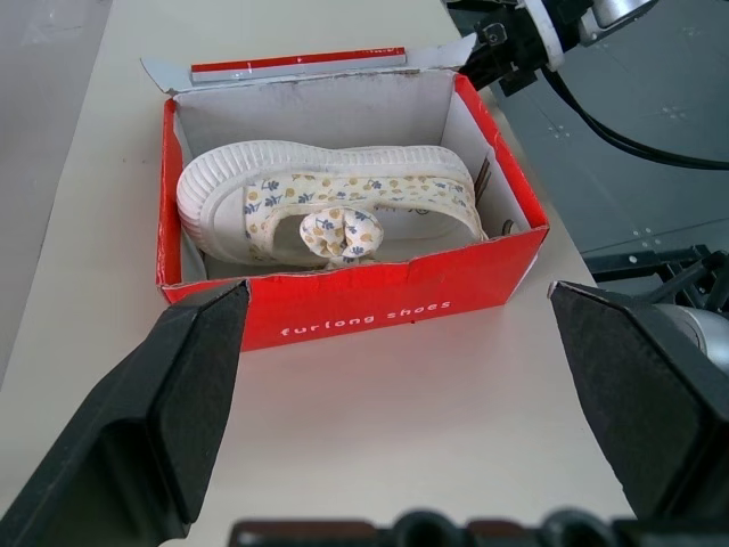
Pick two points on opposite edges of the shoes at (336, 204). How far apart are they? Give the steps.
True size ≈ 17.9 cm
Opposite edges: (177, 200), (475, 209)
Size in the image = √((475 − 177)² + (209 − 200)²) = 298 px
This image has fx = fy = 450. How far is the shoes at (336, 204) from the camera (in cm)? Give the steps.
Distance from the camera = focal length × true size / size in the image = 450 × 17.9 / 298 = 27.0 cm
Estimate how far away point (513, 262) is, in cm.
25.6
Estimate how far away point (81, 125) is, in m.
0.387
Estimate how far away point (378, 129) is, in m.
0.351
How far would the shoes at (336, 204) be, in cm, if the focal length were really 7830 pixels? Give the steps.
Distance from the camera = focal length × true size / size in the image = 7830 × 17.9 / 298 = 470.3 cm
